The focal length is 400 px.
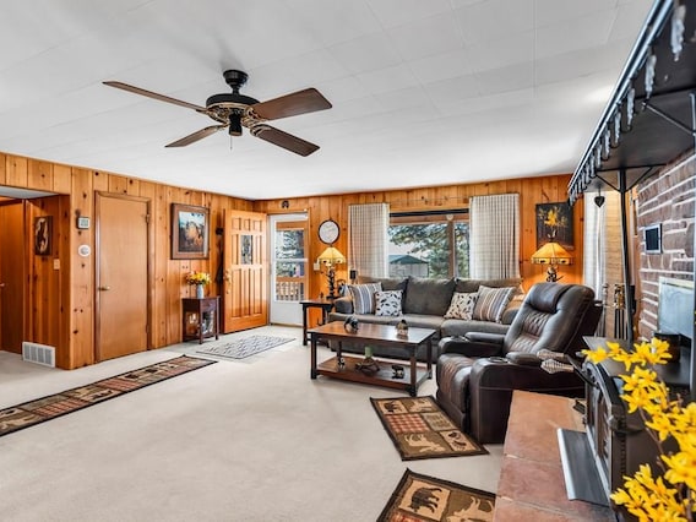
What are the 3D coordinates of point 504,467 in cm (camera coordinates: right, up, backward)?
(58, -76, -150)

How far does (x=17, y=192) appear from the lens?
4543 millimetres

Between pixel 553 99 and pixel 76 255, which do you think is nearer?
pixel 553 99

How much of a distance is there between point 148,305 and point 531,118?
5.03 meters

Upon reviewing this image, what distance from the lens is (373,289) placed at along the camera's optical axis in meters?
5.72

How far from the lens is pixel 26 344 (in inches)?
191

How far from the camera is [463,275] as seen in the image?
5999 millimetres

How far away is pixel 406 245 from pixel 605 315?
2904 mm

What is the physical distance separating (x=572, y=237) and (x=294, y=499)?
4704mm

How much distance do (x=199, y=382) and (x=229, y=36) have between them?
319cm

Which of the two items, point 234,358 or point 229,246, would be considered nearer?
point 234,358

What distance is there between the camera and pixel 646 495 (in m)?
0.74

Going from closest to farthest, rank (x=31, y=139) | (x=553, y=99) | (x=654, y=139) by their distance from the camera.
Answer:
1. (x=654, y=139)
2. (x=553, y=99)
3. (x=31, y=139)

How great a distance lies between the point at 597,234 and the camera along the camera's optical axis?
4.74 m

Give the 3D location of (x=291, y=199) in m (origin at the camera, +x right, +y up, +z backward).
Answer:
(-1.00, 1.09, -7.08)

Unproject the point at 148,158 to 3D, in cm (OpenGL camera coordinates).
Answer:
(-210, 108, -422)

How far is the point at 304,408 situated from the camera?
129 inches

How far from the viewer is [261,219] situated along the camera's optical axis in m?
7.06

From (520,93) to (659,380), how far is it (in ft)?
7.14

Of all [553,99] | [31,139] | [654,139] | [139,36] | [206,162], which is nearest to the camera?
[654,139]

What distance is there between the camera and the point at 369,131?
3.42 m

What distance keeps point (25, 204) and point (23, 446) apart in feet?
11.5

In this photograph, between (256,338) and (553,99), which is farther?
(256,338)
